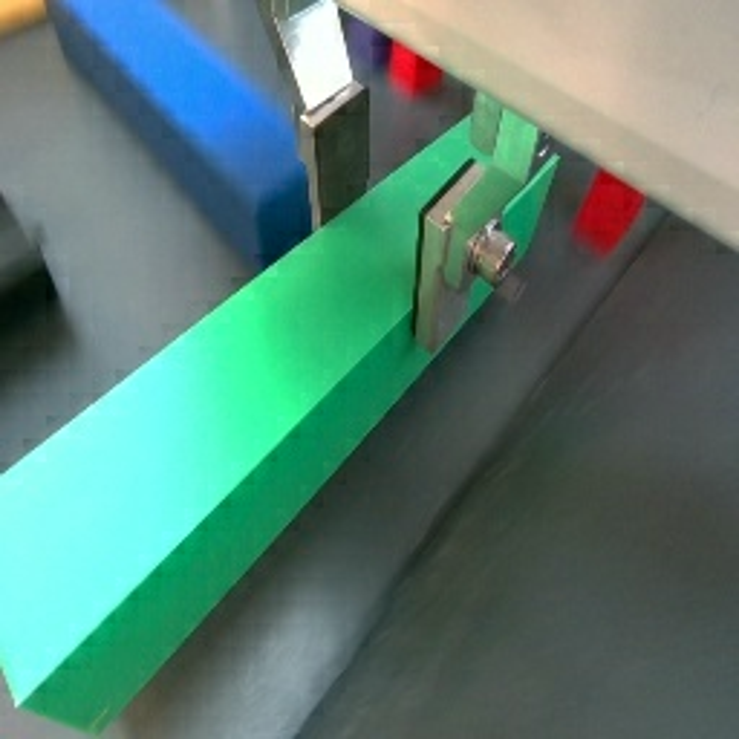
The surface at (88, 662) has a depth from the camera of 9.3 cm.
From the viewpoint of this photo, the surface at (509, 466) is 15.5 cm away.
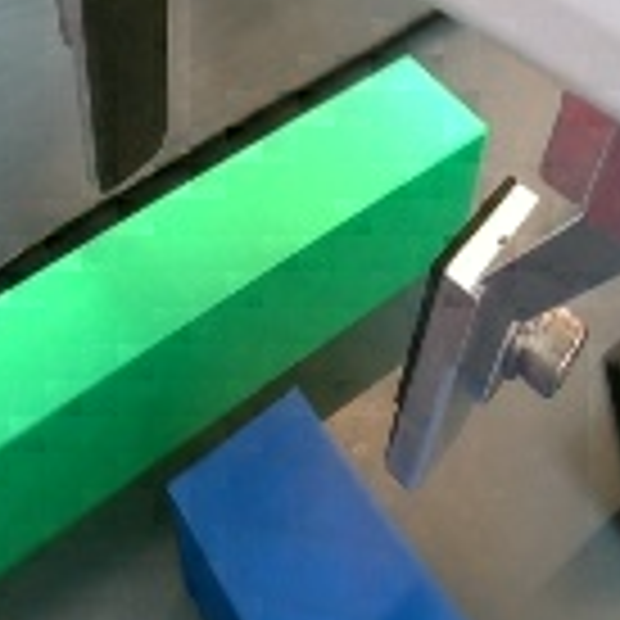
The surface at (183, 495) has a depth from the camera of 15.6 cm.
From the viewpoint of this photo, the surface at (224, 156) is 27.7 cm away.
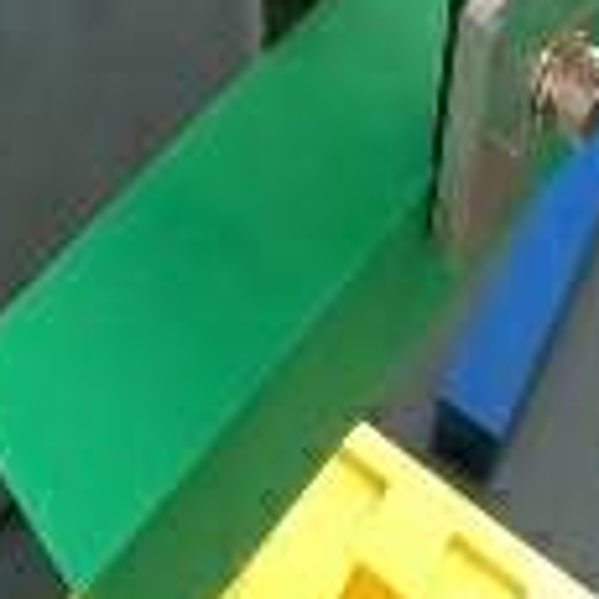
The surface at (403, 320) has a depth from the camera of 15.8 cm.
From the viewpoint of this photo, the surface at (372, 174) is 14.6 cm away.
